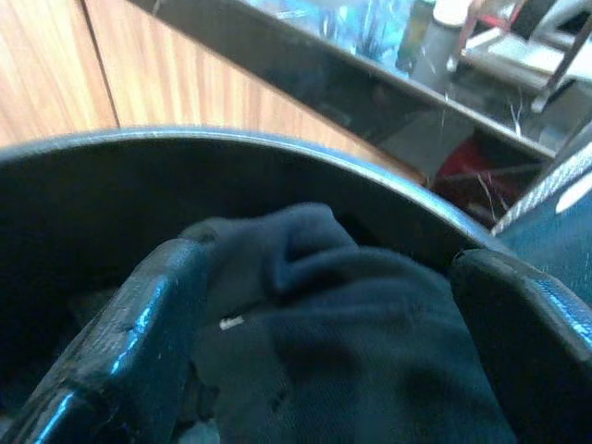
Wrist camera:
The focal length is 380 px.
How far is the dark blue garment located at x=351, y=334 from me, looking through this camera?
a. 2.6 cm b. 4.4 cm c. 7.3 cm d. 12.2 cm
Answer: d.
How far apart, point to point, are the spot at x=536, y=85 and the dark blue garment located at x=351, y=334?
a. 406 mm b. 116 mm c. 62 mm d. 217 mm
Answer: a.
